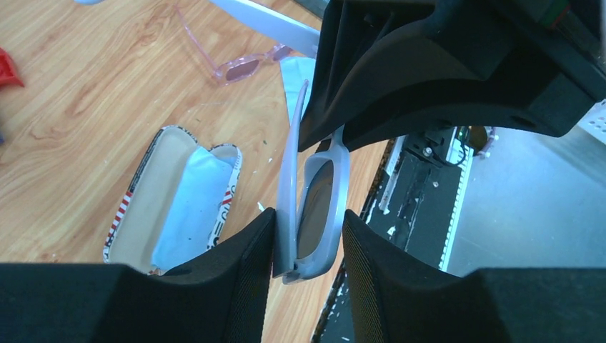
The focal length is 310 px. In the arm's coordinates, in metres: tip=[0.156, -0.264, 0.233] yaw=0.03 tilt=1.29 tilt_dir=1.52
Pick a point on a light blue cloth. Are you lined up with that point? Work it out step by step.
Light blue cloth: at (297, 67)
Spot straight below the gripper: (307, 213)
Offset right in the image ≈ 0.037 m (measured parallel to the ground, though from here the point appears left of the landing spot)
Offset up in the image ≈ 0.289 m
Image right, in the arm's axes = (cos(yaw), sin(yaw)) = (cos(0.03), sin(0.03)) = (1.000, 0.030)
Image up, in the arm's axes = (-sin(yaw), cos(yaw)) = (-0.030, 1.000)
Move = offset right × image right + offset up × image up = 0.037 × (1.000, 0.030) + 0.289 × (-0.030, 1.000) = (0.028, 0.290) m
New position = tip + move = (0.156, -0.264) + (0.028, 0.290) = (0.184, 0.026) m
Length of the move = √(0.028² + 0.290²) = 0.291 m
Lined up (within 0.02 m)? 0.291 ≥ 0.02, so no
